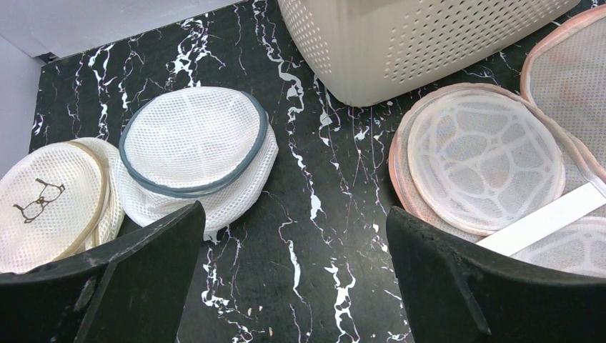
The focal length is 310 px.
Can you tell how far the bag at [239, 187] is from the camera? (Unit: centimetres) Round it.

32

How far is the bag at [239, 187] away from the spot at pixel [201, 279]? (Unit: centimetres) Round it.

11

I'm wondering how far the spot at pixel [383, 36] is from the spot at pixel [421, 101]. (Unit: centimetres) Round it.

10

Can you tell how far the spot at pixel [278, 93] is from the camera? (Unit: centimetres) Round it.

41

